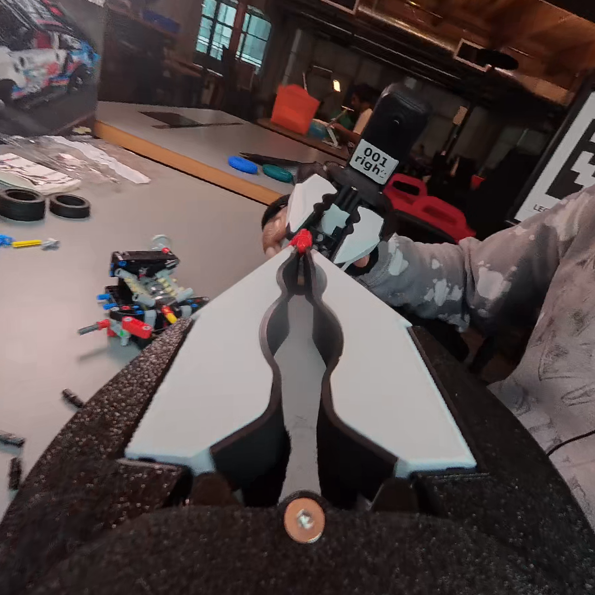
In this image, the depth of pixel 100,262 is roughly 38.0 cm.
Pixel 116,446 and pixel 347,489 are 21.9 cm apart.
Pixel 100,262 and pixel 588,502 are 43.5 cm apart.
